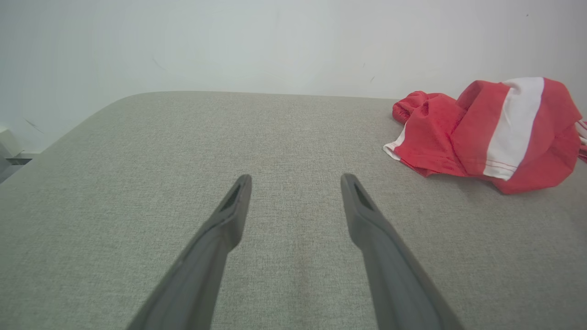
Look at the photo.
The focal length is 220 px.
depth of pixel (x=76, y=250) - 18.6cm
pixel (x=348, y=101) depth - 44.4cm
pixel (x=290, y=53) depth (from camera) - 57.0cm
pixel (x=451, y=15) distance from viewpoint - 53.0cm
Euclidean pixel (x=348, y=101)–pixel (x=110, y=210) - 41.4cm
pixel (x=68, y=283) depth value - 16.8cm
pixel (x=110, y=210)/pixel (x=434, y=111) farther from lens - pixel (x=434, y=111)
